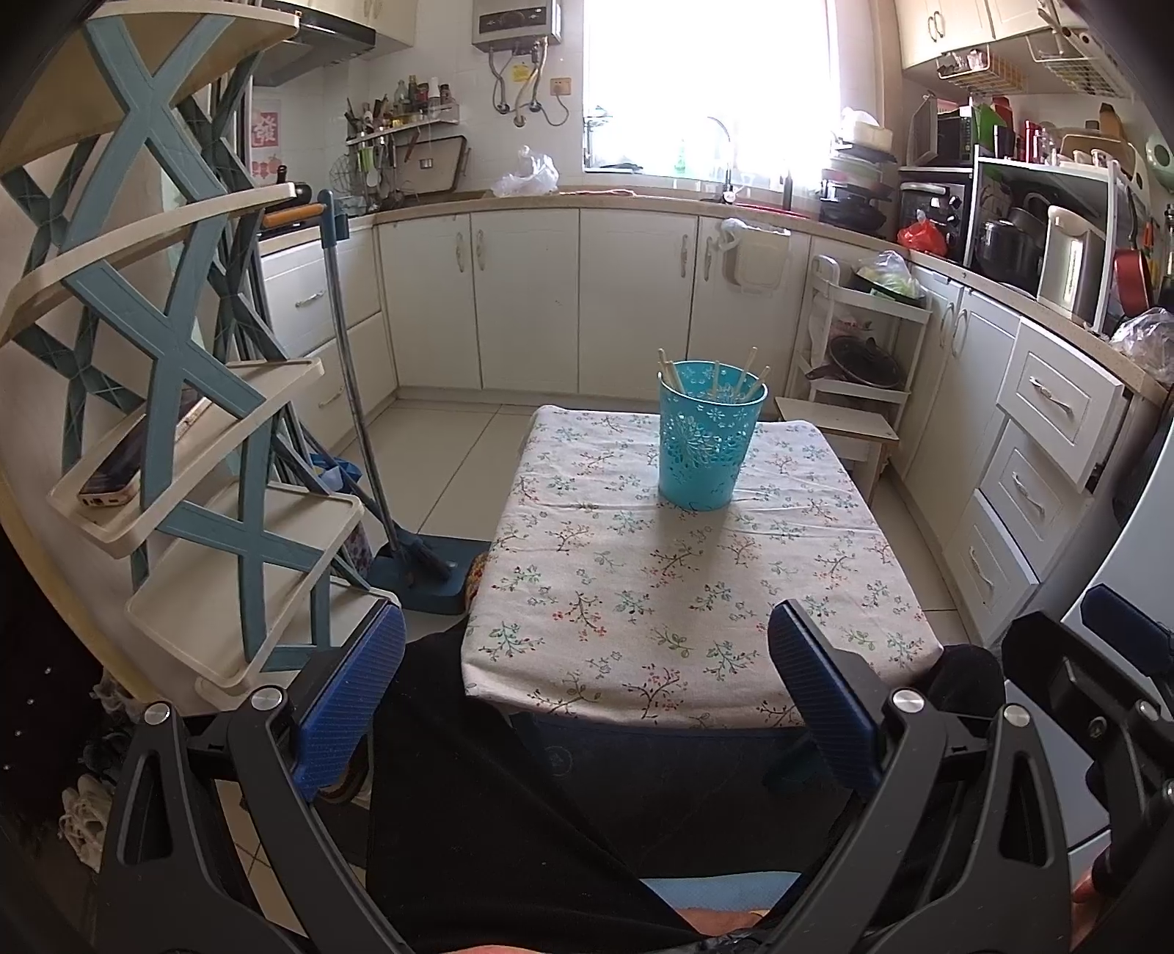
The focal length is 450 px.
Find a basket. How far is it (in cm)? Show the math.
Pixel: (703, 435)
Edge pixels: (660, 420), (746, 450)
Size in pixels = √((746 - 660)² + (450 - 420)²) = 91 px
Real size ≈ 11.1 cm
Depth = focal length · real size / size in pixels = 450 · 11.1 / 91 = 54.9 cm
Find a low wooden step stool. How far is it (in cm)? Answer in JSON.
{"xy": [862, 439], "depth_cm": 111.6}
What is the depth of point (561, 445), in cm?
68.9
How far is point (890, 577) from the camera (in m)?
0.451
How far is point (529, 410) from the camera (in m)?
1.701
